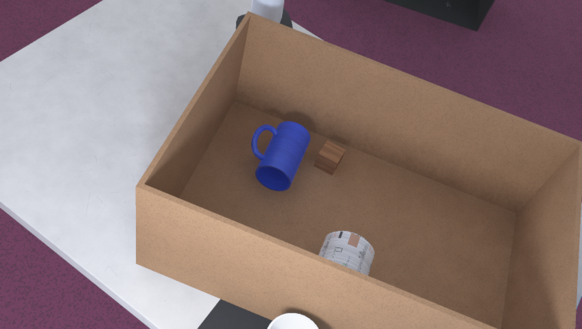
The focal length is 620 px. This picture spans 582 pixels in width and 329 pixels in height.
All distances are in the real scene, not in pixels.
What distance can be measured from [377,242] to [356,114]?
23.4cm

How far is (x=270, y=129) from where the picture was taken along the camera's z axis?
112.1cm

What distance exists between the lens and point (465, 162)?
1.140m

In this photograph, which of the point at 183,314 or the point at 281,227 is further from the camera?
the point at 281,227

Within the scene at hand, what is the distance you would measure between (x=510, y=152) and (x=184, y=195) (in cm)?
57.1

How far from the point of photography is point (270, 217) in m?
1.081

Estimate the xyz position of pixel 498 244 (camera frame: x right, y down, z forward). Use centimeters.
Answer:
(38.0, 14.6, 114.3)

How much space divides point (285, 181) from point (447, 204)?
0.314 meters

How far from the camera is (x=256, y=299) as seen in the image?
938mm

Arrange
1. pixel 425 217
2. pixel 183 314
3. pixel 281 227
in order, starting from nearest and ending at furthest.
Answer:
1. pixel 183 314
2. pixel 281 227
3. pixel 425 217

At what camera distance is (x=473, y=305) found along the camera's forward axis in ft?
3.470

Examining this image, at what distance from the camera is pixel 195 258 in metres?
0.906

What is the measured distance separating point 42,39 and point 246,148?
462 millimetres

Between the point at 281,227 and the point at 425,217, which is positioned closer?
the point at 281,227

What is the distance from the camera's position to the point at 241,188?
1.105 m

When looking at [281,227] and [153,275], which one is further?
[281,227]

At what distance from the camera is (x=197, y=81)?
1.237 meters

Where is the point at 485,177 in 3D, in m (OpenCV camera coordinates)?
(0.358, 0.023, 1.151)

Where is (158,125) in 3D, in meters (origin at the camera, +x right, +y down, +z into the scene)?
(-0.245, -0.072, 1.154)

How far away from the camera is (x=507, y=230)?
1166 millimetres

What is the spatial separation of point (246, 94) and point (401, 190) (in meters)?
0.345

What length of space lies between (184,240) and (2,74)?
54.6cm

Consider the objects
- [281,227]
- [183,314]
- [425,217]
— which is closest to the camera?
[183,314]
